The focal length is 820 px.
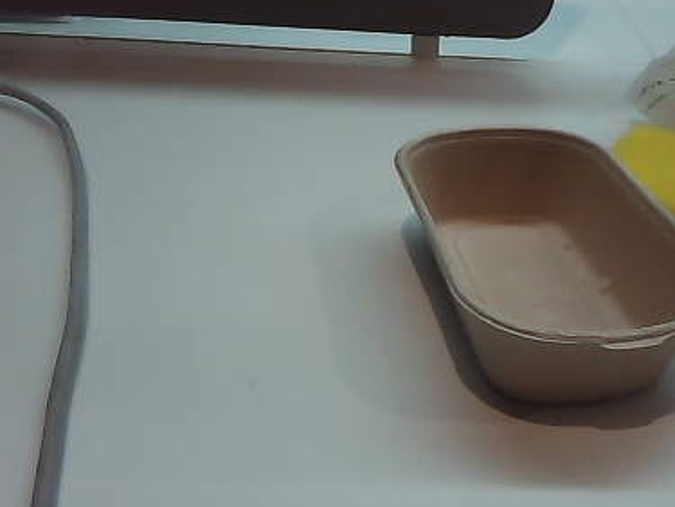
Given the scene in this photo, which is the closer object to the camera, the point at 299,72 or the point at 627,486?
the point at 627,486

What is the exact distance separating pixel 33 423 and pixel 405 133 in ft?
1.02

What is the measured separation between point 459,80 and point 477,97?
40mm

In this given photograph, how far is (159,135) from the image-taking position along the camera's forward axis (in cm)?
54.1

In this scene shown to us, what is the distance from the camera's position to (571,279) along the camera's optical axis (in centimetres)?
38.8

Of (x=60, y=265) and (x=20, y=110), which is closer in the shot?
(x=60, y=265)

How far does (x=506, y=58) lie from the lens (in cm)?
67.5

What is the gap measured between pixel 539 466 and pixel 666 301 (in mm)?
95

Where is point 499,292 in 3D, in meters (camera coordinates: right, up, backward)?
(0.077, -0.018, -0.382)

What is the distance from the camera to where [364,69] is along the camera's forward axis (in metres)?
0.65

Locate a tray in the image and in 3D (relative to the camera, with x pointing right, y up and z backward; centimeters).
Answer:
(562, 268), at (11.1, -0.8, -39.6)

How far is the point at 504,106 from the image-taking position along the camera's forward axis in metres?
0.58

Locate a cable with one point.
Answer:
(56,376)

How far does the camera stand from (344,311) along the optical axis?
0.37 metres

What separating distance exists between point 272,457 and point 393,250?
149 mm

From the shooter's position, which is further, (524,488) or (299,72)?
(299,72)

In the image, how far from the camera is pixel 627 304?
0.35 metres

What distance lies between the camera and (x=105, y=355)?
13.82 inches

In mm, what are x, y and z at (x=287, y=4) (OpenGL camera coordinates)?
(-39, 195, -653)
